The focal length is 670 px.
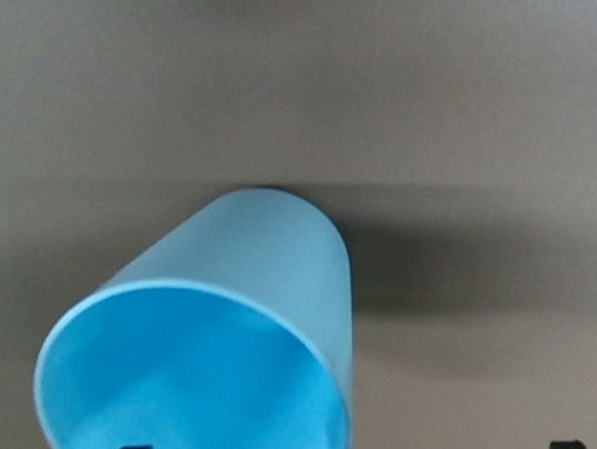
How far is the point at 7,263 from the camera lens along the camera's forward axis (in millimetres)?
264

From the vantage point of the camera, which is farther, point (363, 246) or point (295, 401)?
point (363, 246)

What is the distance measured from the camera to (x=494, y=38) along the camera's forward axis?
196 millimetres

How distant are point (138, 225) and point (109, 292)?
0.084 meters

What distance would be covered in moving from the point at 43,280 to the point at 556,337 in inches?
7.50

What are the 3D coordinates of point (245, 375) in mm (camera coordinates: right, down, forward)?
(-17, 50, 228)

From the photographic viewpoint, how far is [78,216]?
250 millimetres

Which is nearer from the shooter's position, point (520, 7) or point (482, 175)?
point (520, 7)

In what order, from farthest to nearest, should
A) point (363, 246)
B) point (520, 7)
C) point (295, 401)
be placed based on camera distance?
1. point (363, 246)
2. point (295, 401)
3. point (520, 7)

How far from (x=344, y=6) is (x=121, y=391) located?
13.1 centimetres

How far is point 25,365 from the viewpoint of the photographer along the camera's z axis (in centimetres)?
28.3

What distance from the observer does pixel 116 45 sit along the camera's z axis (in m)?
0.221

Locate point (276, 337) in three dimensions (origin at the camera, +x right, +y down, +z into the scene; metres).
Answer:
(-0.007, 0.040, 0.243)

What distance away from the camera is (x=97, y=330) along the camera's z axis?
195 millimetres

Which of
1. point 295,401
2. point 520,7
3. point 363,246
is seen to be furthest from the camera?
point 363,246

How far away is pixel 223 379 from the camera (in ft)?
0.740

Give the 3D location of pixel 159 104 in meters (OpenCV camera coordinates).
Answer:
(-0.044, -0.039, 0.226)

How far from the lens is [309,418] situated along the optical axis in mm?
202

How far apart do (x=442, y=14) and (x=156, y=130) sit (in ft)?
0.332

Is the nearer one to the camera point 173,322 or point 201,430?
point 201,430

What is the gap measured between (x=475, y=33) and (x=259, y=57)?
68mm

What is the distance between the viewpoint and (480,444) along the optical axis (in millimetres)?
260
